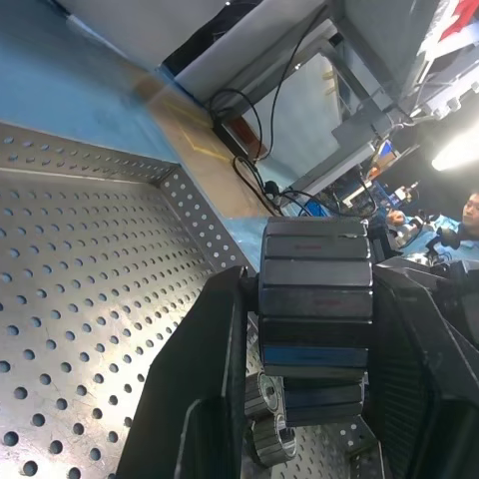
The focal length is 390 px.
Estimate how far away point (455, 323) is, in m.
0.161
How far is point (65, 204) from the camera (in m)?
0.284
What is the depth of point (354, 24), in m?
0.906
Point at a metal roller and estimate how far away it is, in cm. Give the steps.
Position in the image: (273, 439)
Edges: (254, 446), (294, 433)
Span in pixels = sqrt((294 - 254)^2 + (446 - 433)^2) = 42 px
Physical span ≈ 3.2 cm
Depth = focal length * physical span / span in pixels = 390 * 3.2 / 42 = 29.7 cm
